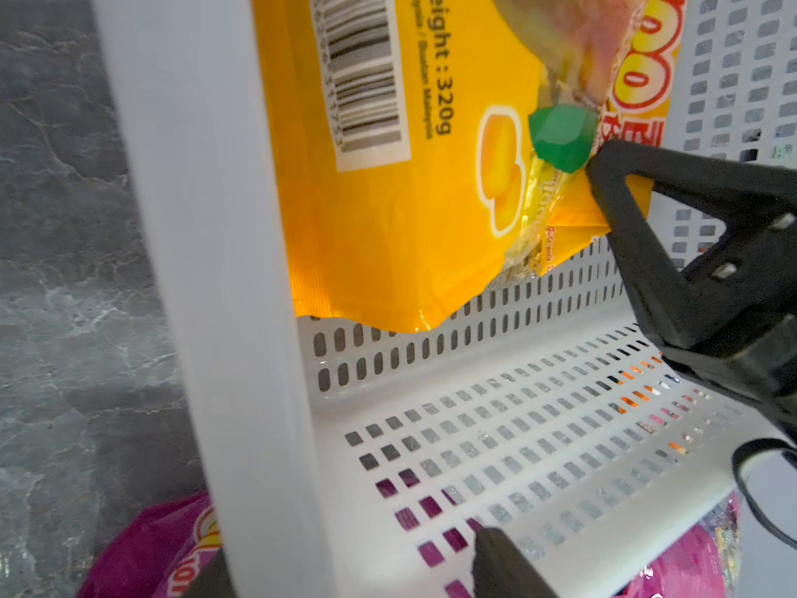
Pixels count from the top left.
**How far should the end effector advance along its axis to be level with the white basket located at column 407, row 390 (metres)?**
0.091

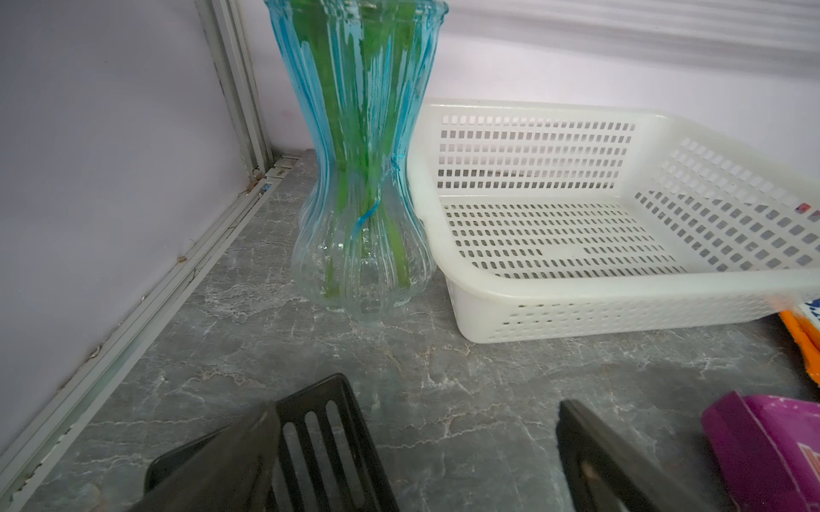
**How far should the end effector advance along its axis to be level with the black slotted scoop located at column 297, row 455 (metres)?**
0.030

